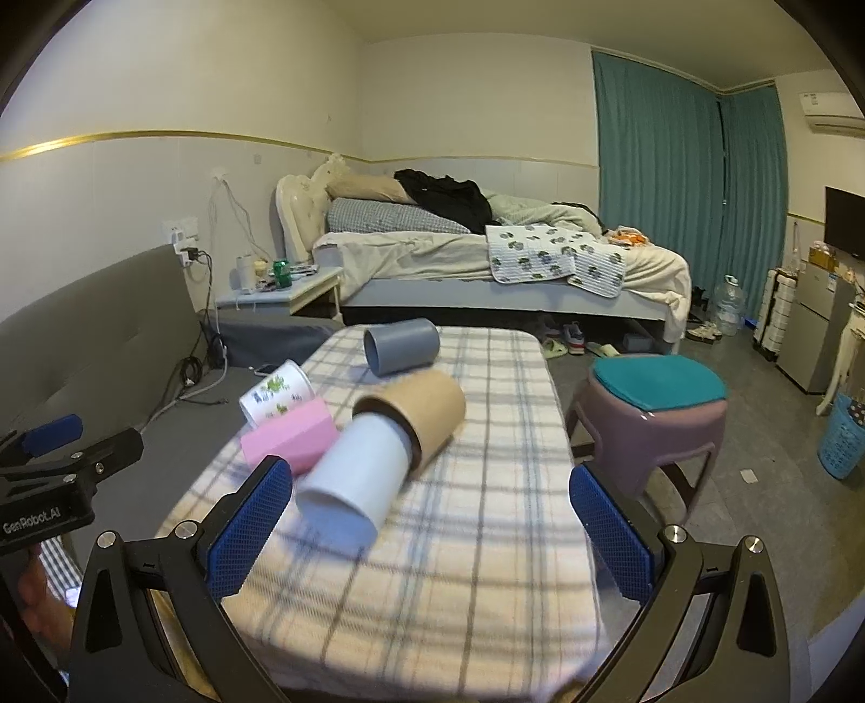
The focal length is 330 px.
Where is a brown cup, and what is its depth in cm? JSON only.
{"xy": [427, 404], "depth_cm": 30.1}
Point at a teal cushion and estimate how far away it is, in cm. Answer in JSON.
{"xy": [671, 382], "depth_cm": 51.9}
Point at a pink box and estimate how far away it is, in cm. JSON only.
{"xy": [304, 433], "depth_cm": 29.5}
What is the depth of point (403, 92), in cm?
225.3
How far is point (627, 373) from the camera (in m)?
0.55
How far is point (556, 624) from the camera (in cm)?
16.6
